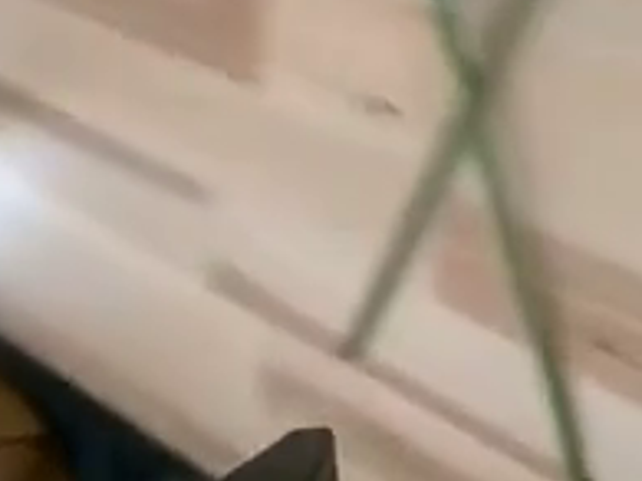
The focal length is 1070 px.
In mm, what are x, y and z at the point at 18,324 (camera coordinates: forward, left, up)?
(551, 148, -43)

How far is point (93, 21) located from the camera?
0.393 meters

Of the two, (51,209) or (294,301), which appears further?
(51,209)

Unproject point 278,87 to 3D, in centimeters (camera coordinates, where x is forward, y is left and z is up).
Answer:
(33.9, 1.2, 4.7)

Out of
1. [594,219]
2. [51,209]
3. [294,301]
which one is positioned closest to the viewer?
[594,219]

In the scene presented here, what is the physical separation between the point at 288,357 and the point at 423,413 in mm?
64

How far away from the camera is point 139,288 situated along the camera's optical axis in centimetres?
45.2

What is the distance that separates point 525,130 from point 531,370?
0.077 meters

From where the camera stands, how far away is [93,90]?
413 mm

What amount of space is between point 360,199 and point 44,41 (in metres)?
0.158

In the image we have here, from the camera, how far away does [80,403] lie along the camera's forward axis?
538 millimetres

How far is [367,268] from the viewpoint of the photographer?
0.346 meters

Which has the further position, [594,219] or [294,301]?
[294,301]

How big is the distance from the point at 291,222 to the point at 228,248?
40 millimetres

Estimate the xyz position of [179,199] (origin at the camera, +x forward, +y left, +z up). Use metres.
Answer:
(0.404, 0.050, 0.015)

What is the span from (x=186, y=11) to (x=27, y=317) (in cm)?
23.8

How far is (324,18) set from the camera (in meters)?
0.313

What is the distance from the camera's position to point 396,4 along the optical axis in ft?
0.955

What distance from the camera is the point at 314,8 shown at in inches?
12.36

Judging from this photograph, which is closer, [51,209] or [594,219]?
[594,219]

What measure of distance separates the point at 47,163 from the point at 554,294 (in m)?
0.247

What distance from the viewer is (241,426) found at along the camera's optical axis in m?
0.442

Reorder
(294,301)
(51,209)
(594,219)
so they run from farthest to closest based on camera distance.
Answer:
(51,209) → (294,301) → (594,219)
